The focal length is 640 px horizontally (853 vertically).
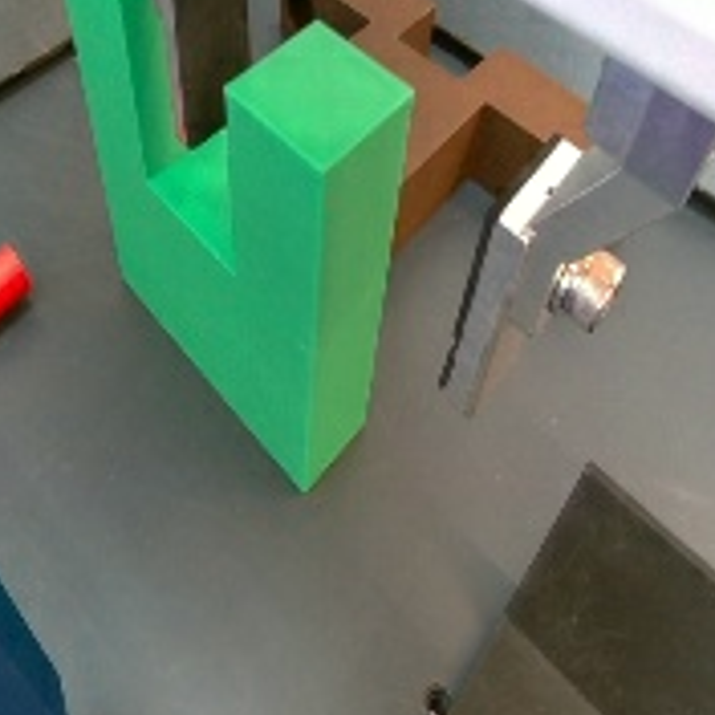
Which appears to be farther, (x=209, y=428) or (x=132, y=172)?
(x=209, y=428)

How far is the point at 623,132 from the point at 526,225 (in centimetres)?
2.3

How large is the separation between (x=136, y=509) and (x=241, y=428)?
0.131 feet

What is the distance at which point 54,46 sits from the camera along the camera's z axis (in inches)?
11.59

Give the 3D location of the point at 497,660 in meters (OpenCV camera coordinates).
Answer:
(0.038, 0.063, 0.181)

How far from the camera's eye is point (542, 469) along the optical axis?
219mm

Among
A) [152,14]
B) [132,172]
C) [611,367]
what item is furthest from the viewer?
[611,367]

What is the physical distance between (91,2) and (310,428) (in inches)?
4.16

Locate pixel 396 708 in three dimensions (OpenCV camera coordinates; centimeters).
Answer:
(1.0, 7.3, 17.7)

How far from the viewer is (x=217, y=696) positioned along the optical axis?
0.173m

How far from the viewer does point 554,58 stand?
0.305m

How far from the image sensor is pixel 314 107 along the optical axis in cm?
13.6

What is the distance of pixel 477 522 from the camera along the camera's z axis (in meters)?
0.207

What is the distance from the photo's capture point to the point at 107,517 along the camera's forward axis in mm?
193

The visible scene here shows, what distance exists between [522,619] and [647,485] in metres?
0.066

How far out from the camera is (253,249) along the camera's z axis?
15.9 centimetres

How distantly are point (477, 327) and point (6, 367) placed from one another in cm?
17.1

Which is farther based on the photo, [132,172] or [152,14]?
[132,172]

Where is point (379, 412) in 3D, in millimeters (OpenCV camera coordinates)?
(7, 14, 223)

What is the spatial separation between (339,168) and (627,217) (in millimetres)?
56

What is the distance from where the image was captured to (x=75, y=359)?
0.219 meters

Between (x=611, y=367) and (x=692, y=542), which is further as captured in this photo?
(x=611, y=367)

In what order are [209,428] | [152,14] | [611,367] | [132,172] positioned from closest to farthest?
[152,14] < [132,172] < [209,428] < [611,367]
